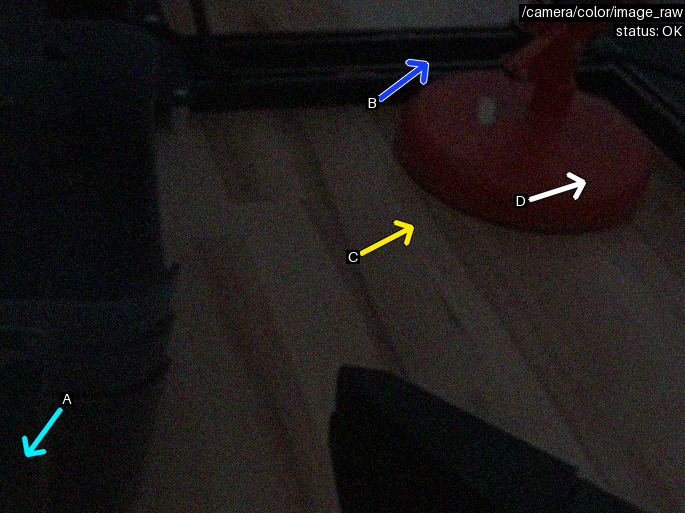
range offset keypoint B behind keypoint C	135 mm
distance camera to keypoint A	81 mm
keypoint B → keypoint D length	165 mm
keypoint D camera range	572 mm
